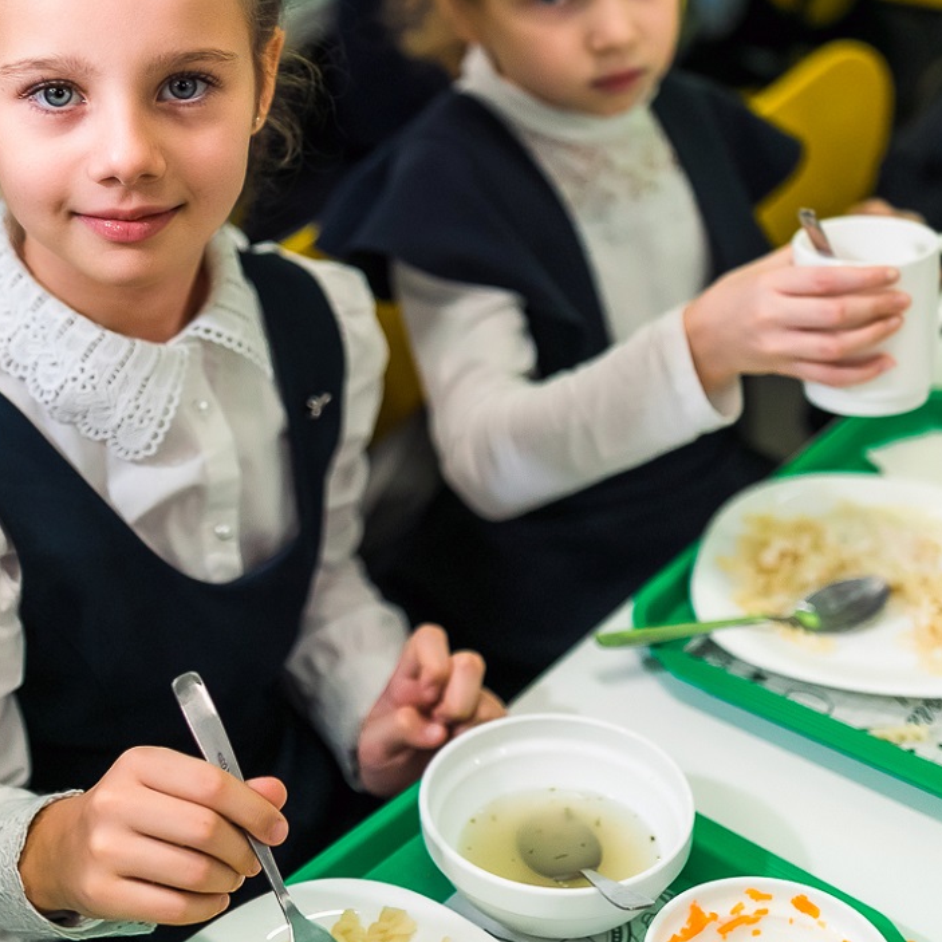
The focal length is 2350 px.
1. Tell me by how much the spoon on plate at x=803, y=615 is farther from the camera than the silver fork at x=306, y=933.
Roughly 0.21 m
2. Tell me by how much pixel x=405, y=512 is farther from the camera than the white plate with food at x=927, y=563.
Roughly 0.38 m
3. depth from camera for the small white bowl at x=567, y=772
Roughly 1.17 m
4. Give me the depth of the green tray mat at x=905, y=764.
Roughly 1.17 m
5. Compute the depth of pixel x=133, y=720 in camera coordinates.
Roughly 1.27 m
